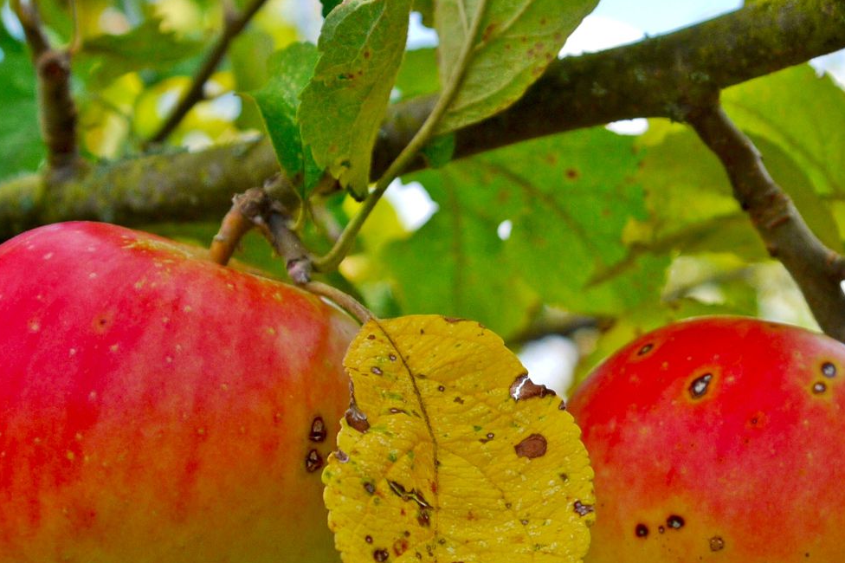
In the actual world, the ripe apple at (131, 443) is how far from the green leaf at (539, 239)? In m, please. Roughly is fine.
Answer:
0.15 m
Let me know the depth of the spotted yellow leaf at (453, 501). In m, please. Roughly is fine.
Answer:
0.24 m
The ripe apple at (131, 443) and the green leaf at (539, 239): which of them is farther from the lens?
Answer:
the green leaf
